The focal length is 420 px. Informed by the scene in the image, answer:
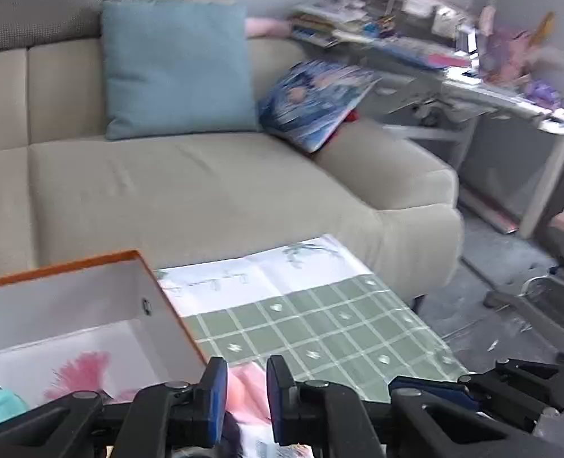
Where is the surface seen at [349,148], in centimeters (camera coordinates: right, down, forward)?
(18.3, -21.7, 111.8)

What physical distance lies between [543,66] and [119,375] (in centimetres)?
217.5

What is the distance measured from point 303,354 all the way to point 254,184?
0.46 m

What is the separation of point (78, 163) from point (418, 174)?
81.9 centimetres

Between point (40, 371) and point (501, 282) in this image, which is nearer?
point (40, 371)

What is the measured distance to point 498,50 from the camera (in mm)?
1705

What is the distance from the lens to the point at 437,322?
1.26 metres

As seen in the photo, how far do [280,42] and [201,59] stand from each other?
40.1cm

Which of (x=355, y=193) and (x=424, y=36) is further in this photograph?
(x=424, y=36)

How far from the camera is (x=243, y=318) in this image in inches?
22.27

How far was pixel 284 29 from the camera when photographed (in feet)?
4.63

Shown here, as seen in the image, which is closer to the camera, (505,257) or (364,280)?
(364,280)

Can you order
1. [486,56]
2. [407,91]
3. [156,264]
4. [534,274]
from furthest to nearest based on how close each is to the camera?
[486,56] → [534,274] → [407,91] → [156,264]

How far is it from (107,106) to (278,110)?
47.4cm

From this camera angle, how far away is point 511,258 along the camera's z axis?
1748mm

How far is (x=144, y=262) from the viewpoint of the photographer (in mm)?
454

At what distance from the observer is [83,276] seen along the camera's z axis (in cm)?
44.2

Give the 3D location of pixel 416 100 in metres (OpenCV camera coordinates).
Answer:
(0.454, -0.437, 1.326)

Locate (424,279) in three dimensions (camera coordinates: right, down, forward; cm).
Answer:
(37.1, 12.7, 105.0)

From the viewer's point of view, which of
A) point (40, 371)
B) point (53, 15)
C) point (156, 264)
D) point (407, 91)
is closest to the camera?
point (40, 371)

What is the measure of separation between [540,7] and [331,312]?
2.03 meters

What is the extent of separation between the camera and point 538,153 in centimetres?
182.1

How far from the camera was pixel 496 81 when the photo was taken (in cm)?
167.7
